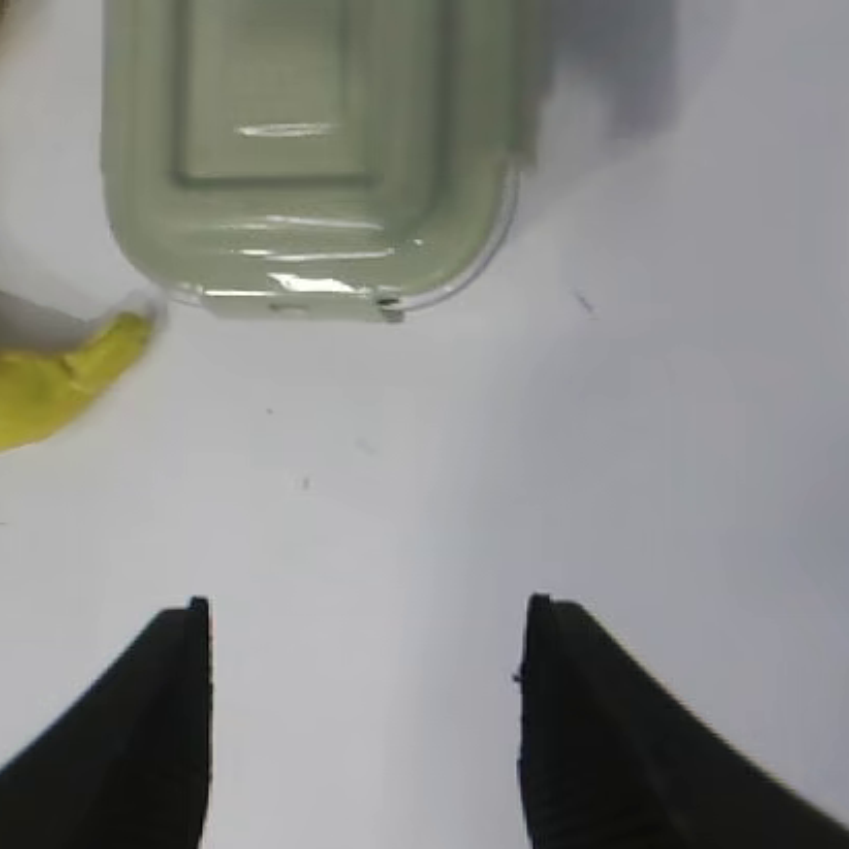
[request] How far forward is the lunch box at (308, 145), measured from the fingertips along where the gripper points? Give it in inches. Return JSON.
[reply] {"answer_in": 5.3}
